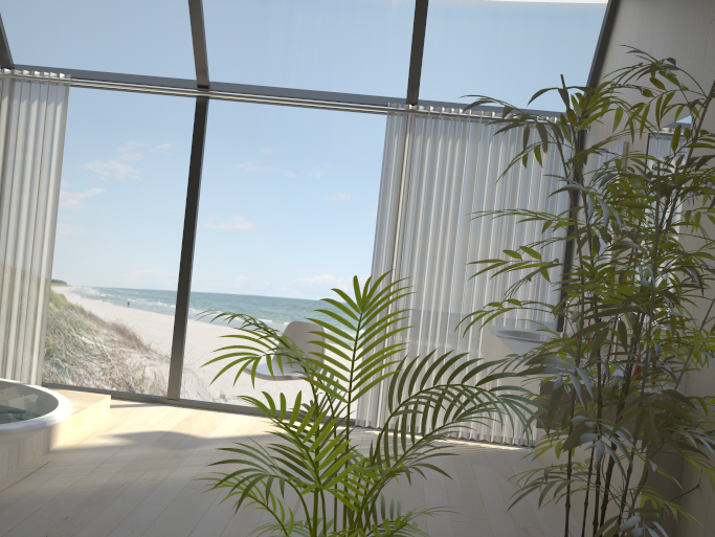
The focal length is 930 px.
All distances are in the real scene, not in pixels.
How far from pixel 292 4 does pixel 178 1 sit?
1982mm

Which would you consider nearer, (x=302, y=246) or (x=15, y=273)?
(x=15, y=273)

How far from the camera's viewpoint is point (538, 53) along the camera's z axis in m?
15.8

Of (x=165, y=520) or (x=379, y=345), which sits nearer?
(x=165, y=520)

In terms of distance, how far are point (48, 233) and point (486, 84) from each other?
11.2 metres

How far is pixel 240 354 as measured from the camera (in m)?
2.56

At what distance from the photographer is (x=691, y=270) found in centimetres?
222

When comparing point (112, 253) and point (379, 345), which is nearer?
point (379, 345)

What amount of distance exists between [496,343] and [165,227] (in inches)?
466

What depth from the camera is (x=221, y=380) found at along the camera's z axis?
53.6 ft

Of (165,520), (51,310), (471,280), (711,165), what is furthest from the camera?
(51,310)

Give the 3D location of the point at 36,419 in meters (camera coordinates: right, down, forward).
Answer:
(-1.61, 0.76, 4.59)

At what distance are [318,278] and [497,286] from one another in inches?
416

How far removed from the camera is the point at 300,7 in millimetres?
16194

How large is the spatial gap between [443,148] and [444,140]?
0.05 meters

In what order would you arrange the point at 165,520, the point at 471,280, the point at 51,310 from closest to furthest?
the point at 165,520, the point at 471,280, the point at 51,310

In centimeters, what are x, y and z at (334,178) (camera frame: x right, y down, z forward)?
(-41, -159, 1631)

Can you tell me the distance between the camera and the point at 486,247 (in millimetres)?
5884

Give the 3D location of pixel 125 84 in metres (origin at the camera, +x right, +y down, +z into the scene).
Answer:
(-1.51, -1.20, 5.95)

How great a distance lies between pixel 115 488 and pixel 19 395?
1.62 m

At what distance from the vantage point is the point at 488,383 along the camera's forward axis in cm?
593

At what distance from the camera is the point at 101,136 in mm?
15529

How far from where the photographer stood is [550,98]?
15.7 meters
